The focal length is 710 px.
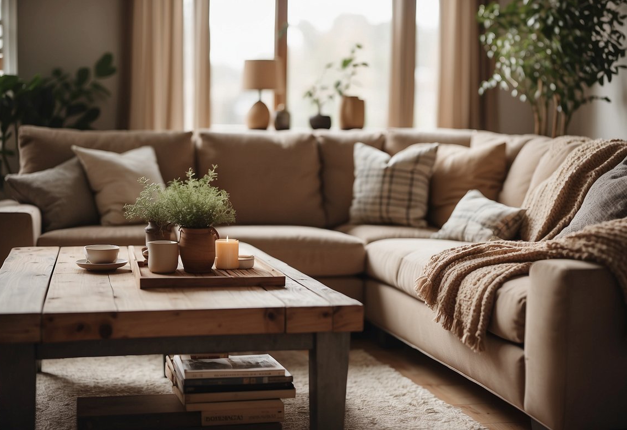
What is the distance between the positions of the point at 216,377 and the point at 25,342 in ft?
1.60

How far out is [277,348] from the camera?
5.72ft

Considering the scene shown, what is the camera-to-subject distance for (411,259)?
272 centimetres

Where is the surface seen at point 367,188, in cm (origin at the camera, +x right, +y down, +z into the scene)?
(28, -13, 362)

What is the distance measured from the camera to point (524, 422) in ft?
7.26

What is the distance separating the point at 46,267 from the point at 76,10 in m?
2.69

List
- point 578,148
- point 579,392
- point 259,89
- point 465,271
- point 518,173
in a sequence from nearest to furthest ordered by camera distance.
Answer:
point 579,392 → point 465,271 → point 578,148 → point 518,173 → point 259,89

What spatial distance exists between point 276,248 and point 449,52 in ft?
7.75

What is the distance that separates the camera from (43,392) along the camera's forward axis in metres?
2.38

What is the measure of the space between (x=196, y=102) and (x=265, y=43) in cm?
63

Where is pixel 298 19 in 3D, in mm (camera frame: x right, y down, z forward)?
(-99, -1303, 4772)

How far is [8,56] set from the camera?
4267 millimetres

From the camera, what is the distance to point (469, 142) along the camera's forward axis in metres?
3.93

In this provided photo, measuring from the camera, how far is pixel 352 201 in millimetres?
3842

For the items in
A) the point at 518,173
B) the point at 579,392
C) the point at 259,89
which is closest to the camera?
the point at 579,392

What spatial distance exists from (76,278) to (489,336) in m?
1.22

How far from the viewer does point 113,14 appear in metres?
4.46

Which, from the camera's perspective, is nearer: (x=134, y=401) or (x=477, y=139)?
(x=134, y=401)

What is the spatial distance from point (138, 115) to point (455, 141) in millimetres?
1946

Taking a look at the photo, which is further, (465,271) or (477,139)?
(477,139)

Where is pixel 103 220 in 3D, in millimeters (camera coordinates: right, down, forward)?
(-1000, 26, 3392)

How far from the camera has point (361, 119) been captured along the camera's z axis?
176 inches
